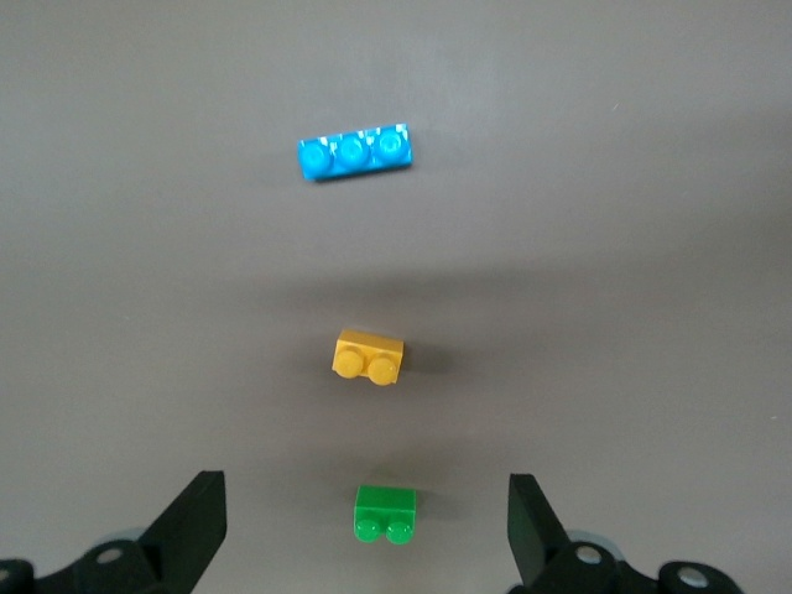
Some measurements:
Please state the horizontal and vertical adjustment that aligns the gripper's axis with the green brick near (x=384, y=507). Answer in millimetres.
To center the green brick near (x=384, y=507) on the tool axis, the gripper moves 6 mm to the left and 178 mm down.
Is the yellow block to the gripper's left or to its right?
Relative to my fingers, the yellow block is on my left.
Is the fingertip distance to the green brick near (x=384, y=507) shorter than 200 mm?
No
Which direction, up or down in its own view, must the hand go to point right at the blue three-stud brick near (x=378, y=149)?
In the gripper's camera frame, the direction toward the blue three-stud brick near (x=378, y=149) is up.
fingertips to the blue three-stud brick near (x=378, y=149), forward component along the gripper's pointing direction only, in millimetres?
Looking down the gripper's axis, the fingertips are behind the blue three-stud brick near (x=378, y=149) by 252 mm.
